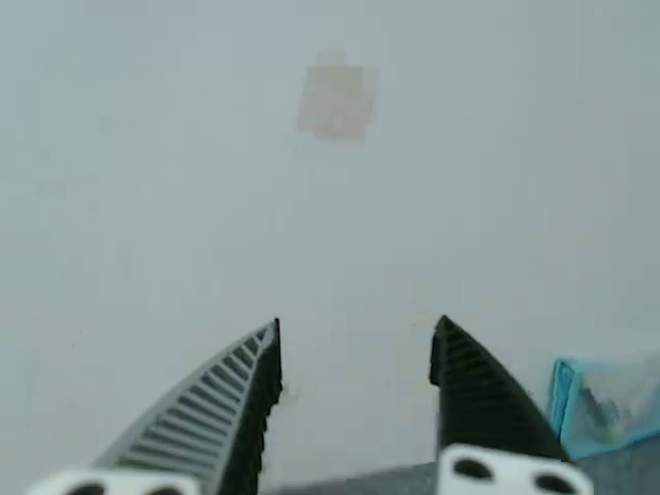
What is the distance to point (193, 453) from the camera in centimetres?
7.8

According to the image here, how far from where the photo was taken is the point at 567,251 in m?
0.403

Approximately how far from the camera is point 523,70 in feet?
1.065

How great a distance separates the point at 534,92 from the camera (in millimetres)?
334

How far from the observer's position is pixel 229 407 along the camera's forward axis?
3.50 inches

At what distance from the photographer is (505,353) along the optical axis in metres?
0.429

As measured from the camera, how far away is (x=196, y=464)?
77mm

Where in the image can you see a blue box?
(603, 402)
